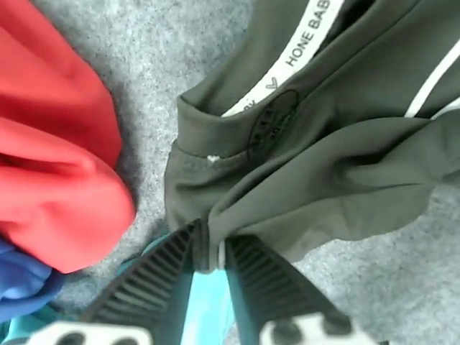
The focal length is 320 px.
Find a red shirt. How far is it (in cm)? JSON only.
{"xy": [50, 165], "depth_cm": 11.6}
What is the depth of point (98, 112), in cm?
14.0
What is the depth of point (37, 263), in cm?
14.0
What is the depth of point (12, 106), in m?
0.113
